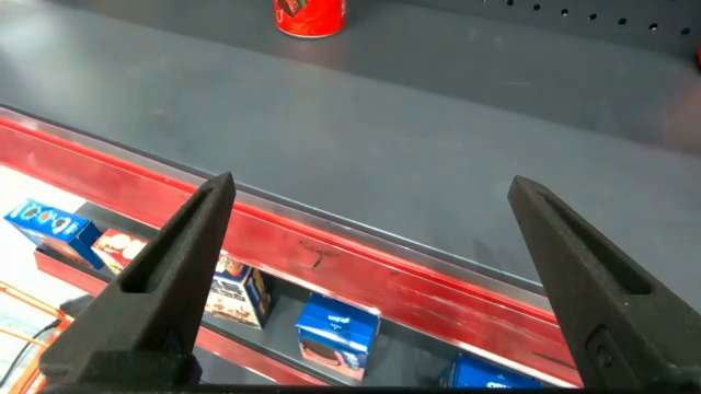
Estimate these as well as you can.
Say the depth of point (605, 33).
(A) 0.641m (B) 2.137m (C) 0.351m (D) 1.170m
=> C
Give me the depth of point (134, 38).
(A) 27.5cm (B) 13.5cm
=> A
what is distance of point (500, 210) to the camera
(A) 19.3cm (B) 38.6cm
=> A
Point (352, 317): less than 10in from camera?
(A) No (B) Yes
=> A
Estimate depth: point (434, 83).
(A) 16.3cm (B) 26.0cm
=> B
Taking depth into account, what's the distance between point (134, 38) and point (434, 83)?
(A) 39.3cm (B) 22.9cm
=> B
